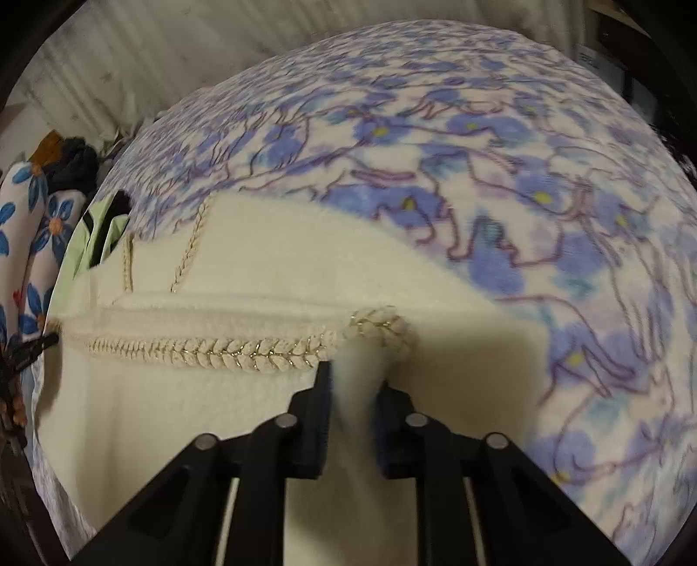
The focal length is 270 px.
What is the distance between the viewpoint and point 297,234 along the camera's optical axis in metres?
0.17

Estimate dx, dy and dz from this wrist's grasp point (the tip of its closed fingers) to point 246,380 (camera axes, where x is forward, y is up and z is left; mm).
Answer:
(1, -6, 56)

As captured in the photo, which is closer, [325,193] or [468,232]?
[468,232]

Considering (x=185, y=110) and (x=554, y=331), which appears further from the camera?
(x=185, y=110)

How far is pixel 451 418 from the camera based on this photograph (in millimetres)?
114

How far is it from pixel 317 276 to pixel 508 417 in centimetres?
13.5

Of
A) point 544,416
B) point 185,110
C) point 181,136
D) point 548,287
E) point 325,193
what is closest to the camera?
point 544,416

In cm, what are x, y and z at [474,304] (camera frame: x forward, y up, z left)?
(13.3, -0.3, -6.7)

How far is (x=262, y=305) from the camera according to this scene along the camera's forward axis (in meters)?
0.15

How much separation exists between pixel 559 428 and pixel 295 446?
0.14 meters

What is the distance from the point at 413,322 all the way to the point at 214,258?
0.16m

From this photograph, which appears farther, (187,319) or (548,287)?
(187,319)

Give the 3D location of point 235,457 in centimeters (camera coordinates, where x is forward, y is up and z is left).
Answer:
(6.2, -4.6, 3.3)

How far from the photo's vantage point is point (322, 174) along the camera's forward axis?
0.21 m

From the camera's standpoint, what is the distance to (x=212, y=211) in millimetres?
205

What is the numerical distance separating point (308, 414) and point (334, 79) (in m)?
0.43

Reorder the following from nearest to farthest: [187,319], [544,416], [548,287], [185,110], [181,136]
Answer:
[544,416]
[548,287]
[187,319]
[181,136]
[185,110]

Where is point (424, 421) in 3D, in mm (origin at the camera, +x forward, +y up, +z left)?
(75, -38, -23)

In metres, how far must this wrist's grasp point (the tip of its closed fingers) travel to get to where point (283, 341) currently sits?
0.04

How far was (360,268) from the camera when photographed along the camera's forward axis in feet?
0.51

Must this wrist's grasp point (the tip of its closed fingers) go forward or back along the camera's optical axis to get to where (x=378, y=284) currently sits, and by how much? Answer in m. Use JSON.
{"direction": "forward", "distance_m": 0.020}

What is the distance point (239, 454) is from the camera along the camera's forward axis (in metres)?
0.06

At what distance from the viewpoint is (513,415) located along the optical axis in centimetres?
11.0

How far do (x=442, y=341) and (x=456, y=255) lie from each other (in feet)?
0.19

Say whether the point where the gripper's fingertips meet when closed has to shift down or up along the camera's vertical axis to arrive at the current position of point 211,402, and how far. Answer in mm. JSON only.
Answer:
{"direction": "down", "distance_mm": 22}

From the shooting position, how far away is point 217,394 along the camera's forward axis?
13.2 centimetres

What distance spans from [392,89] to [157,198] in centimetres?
36.5
